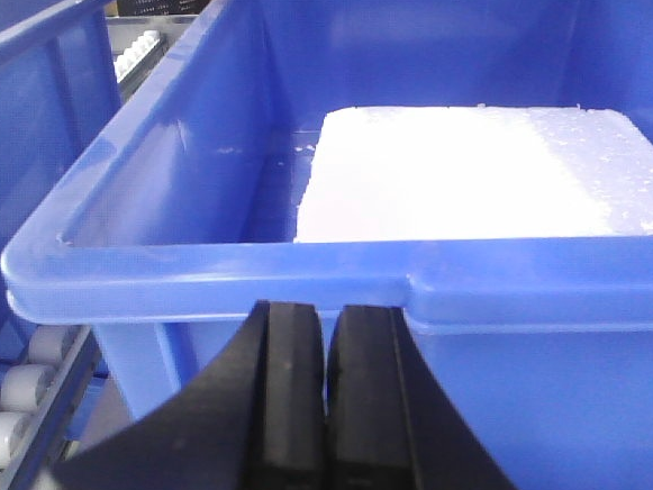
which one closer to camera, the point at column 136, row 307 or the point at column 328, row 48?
the point at column 136, row 307
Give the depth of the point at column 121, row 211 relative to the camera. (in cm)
20 centimeters
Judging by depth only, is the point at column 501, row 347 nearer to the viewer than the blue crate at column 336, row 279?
no
